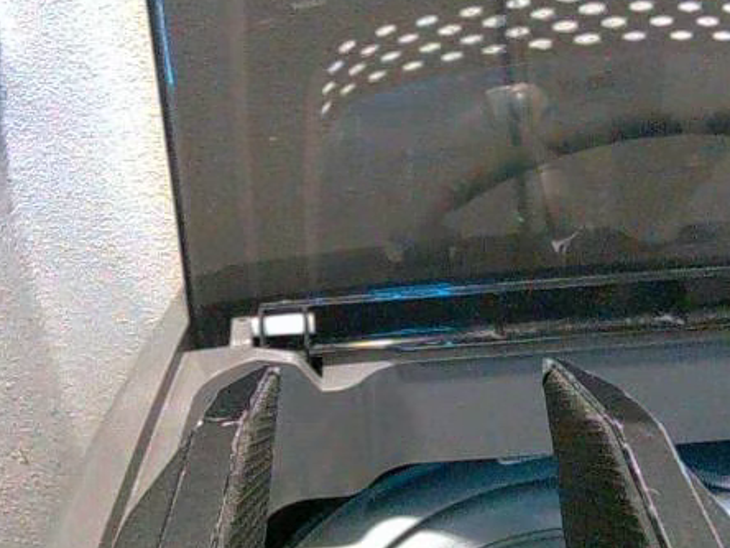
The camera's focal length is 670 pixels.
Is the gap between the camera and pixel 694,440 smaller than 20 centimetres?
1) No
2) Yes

1) No

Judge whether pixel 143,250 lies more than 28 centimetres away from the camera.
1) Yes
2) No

1) Yes

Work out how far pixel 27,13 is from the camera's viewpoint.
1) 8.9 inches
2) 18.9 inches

2) 18.9 inches

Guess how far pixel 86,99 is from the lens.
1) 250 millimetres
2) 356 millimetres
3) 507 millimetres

3) 507 millimetres

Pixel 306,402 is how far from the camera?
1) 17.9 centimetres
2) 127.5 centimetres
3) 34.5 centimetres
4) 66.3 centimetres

3) 34.5 centimetres

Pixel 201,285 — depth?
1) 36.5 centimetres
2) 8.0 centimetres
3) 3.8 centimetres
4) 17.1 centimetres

1) 36.5 centimetres

